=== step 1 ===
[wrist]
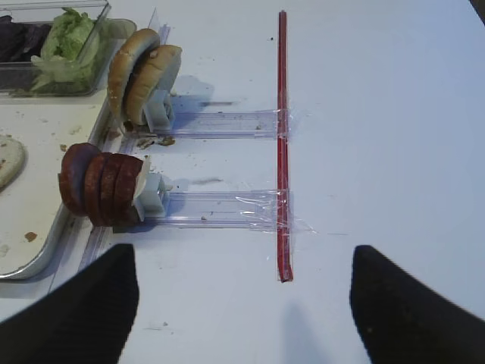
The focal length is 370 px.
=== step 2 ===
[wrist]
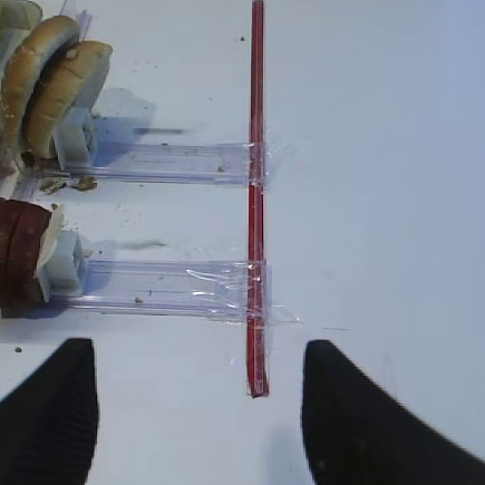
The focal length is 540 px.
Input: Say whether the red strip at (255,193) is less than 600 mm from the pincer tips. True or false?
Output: true
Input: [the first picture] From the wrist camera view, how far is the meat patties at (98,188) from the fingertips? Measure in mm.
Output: 211 mm
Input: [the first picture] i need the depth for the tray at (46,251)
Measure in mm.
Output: 303 mm
